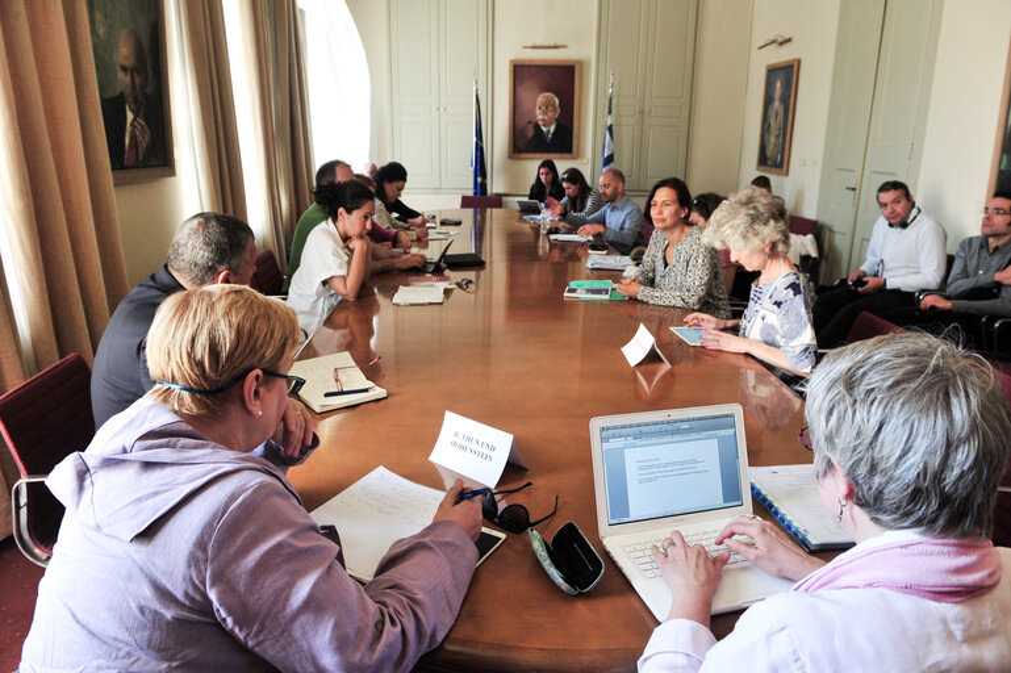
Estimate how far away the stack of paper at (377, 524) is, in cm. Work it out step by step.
Opposite edges: (349, 574), (440, 490)
Physical span parallel to the image plane ≈ 24.4 cm
Apparent span = √((440 - 349)² + (574 - 490)²) = 124 px
Focal length ≈ 690 px
Distance = focal length × physical span / apparent span = 690 × 24.4 / 124 = 135.8 cm
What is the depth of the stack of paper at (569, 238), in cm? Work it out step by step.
Opposite edges: (549, 237), (594, 239)
Physical span parallel to the image plane ≈ 34.6 cm
Apparent span = √((594 - 549)² + (239 - 237)²) = 45 px
Distance = focal length × physical span / apparent span = 690 × 34.6 / 45 = 530.5 cm
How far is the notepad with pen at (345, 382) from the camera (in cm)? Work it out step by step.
Opposite edges: (308, 407), (385, 389)
Physical span parallel to the image plane ≈ 23.5 cm
Apparent span = √((385 - 308)² + (407 - 389)²) = 79 px
Distance = focal length × physical span / apparent span = 690 × 23.5 / 79 = 205.3 cm
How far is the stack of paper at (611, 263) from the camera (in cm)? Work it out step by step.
Opposite edges: (585, 263), (631, 263)
Physical span parallel to the image plane ≈ 27.7 cm
Apparent span = 631 - 585 = 46 px
Distance = focal length × physical span / apparent span = 690 × 27.7 / 46 = 415.5 cm
